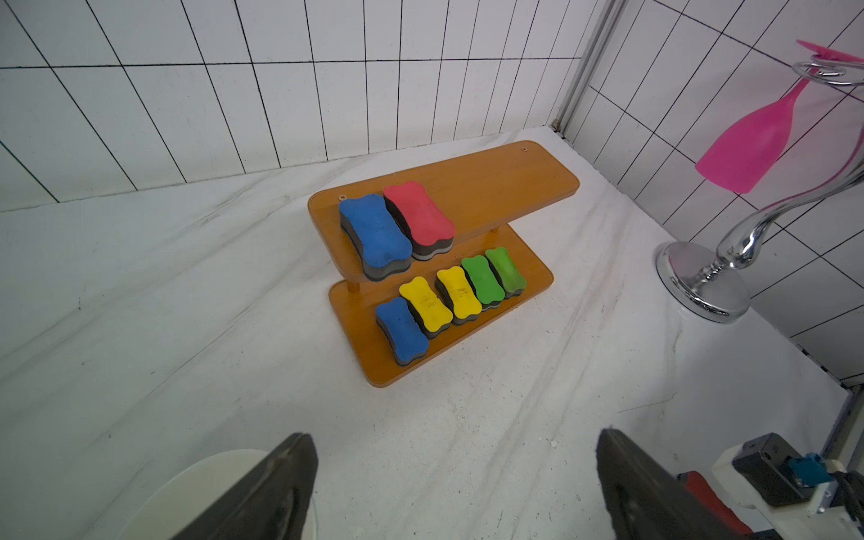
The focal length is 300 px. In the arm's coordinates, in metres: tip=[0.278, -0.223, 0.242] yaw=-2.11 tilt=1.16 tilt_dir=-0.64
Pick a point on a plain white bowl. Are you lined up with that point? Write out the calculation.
Plain white bowl: at (201, 491)
Where the gripper would land if lowered vertically: (393, 503)
Error right in the picture ≈ -0.140 m
Error up in the picture ≈ 0.002 m
Picture right, in the arm's axes = (cos(yaw), sin(yaw)) = (cos(-2.11), sin(-2.11)) = (-0.513, -0.858)
Picture up, in the arm's axes = (-sin(yaw), cos(yaw)) = (0.858, -0.513)
Move = error right × picture right + error up × picture up = -0.140 × (-0.513, -0.858) + 0.002 × (0.858, -0.513) = (0.074, 0.119) m
New position = tip + move = (0.278, -0.223) + (0.074, 0.119) = (0.352, -0.104) m
Length of the move = √(0.074² + 0.119²) = 0.140 m
Lined up (within 0.02 m)? 0.140 ≥ 0.02, so no
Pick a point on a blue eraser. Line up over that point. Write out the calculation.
Blue eraser: at (402, 329)
Where the gripper would land if lowered vertically: (393, 503)
Error right in the picture ≈ -0.008 m (as if seen from straight overhead; perspective puts the point's pixel right of the landing spot)
Error up in the picture ≈ 0.143 m
Picture right, in the arm's axes = (cos(yaw), sin(yaw)) = (cos(-2.11), sin(-2.11)) = (-0.513, -0.858)
Picture up, in the arm's axes = (-sin(yaw), cos(yaw)) = (0.858, -0.513)
Move = error right × picture right + error up × picture up = -0.008 × (-0.513, -0.858) + 0.143 × (0.858, -0.513) = (0.127, -0.066) m
New position = tip + move = (0.278, -0.223) + (0.127, -0.066) = (0.405, -0.289) m
Length of the move = √(0.127² + (-0.066)²) = 0.143 m
Lined up to begin with (within 0.02 m)? 0.143 ≥ 0.02, so no
